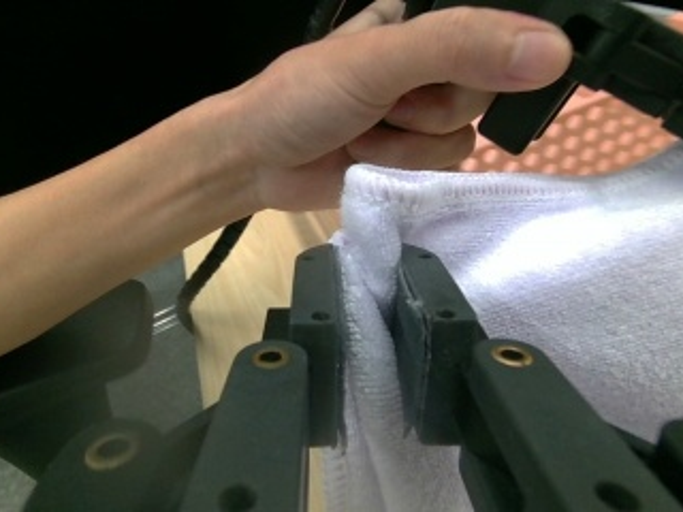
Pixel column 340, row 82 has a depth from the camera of 5.9 in.
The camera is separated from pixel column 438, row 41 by 5.1 in.
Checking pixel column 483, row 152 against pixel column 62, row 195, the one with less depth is pixel column 62, row 195.
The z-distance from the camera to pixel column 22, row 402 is 10.9 in.
